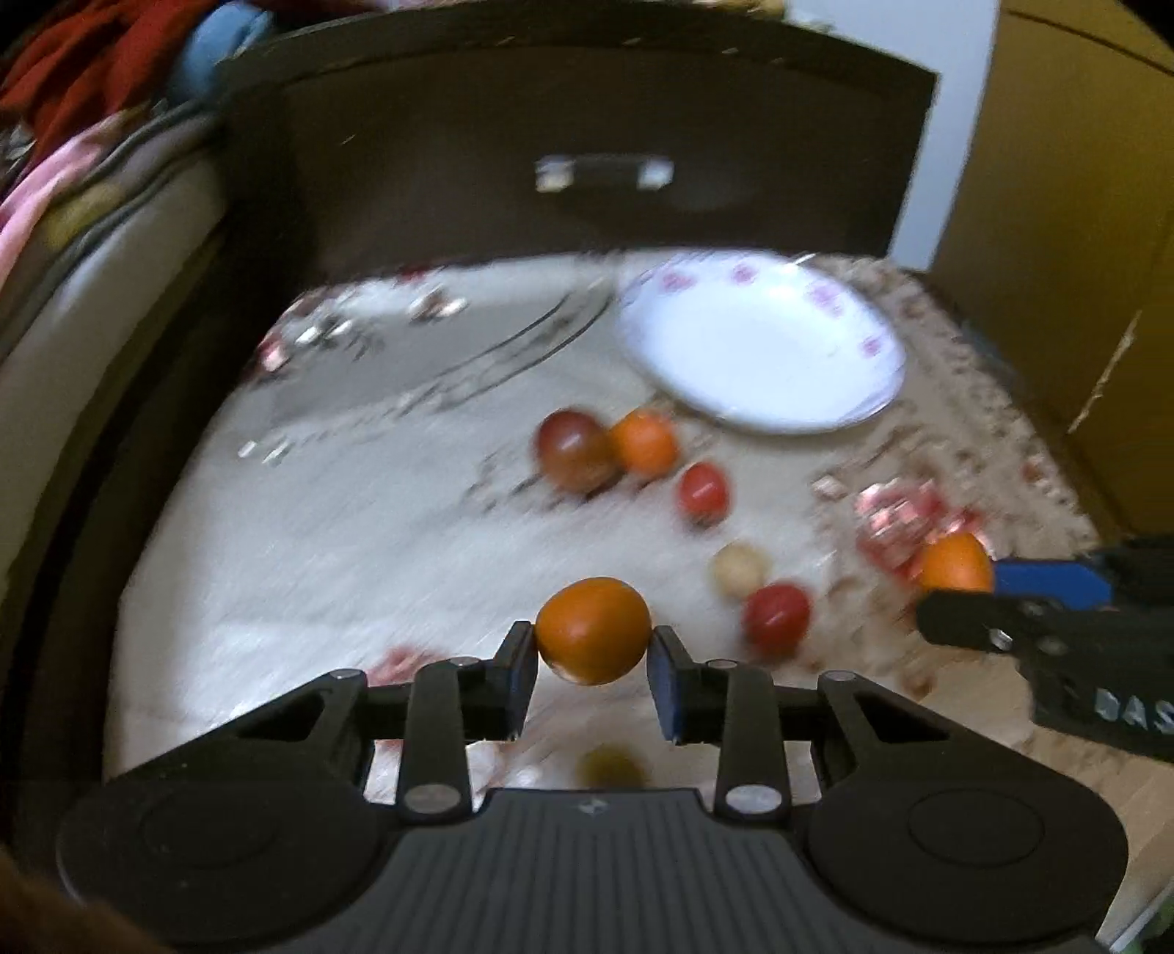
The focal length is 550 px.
In image coordinates where y increases downward, which object has the smaller y value: the separate olive-brown round fruit near [577, 455] or the orange near [593, 630]?
Answer:
the separate olive-brown round fruit
If the orange near [593, 630] and the pale round fruit near [739, 568] swapped places, would the orange near [593, 630] look smaller to the camera afterward?
Answer:
yes
